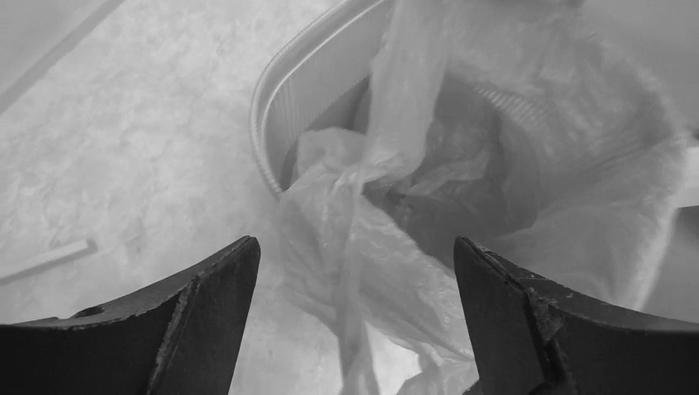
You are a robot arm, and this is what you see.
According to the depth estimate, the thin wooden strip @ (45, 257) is forty centimetres from the camera.
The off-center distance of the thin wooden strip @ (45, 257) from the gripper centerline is thirty-six centimetres left.
